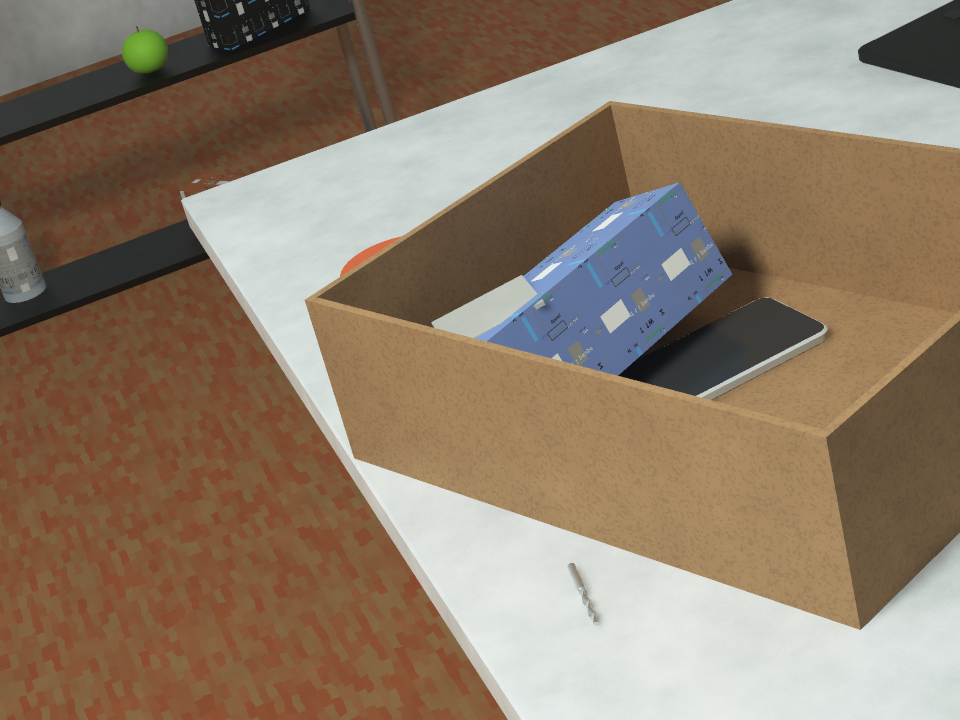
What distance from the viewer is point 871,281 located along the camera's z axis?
4.380 ft

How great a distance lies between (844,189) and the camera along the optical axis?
1.310 meters

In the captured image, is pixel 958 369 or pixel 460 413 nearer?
pixel 958 369

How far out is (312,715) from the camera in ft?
7.057

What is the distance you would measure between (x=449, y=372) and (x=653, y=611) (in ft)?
0.639

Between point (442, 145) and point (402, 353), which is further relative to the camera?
point (442, 145)

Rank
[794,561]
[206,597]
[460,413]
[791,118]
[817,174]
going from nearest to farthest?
[794,561] → [460,413] → [817,174] → [791,118] → [206,597]

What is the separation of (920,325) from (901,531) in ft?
0.883

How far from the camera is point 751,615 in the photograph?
3.543 feet

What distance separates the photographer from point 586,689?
1058mm

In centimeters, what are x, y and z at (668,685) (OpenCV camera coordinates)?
(9.8, 16.9, 104.6)

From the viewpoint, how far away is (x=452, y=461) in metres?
1.241

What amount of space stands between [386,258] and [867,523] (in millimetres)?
402

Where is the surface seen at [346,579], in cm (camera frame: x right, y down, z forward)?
(-15.6, 25.7, 236.1)

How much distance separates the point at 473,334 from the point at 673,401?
0.214 meters

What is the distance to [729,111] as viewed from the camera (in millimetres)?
1671

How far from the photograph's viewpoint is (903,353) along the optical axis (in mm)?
1270
